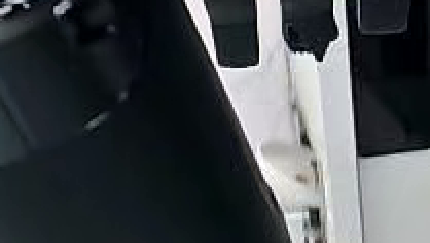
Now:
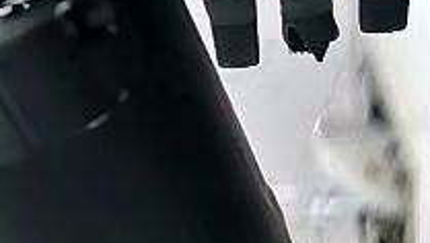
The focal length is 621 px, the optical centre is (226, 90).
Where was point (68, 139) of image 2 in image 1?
on the gripper
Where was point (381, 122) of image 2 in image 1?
[310, 151]
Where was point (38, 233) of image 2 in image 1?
on the gripper
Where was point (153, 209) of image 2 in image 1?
on the gripper
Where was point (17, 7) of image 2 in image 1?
on the gripper
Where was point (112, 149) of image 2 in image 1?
on the gripper
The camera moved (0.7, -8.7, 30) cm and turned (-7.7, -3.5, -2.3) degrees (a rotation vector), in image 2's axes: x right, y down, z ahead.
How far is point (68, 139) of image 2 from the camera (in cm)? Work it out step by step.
Match in image 1: it moves with the camera, so can't triangulate
Depth by eye ≈ 6.7 cm
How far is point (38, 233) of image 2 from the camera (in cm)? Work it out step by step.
Match in image 1: it moves with the camera, so can't triangulate
Depth by eye ≈ 7.0 cm
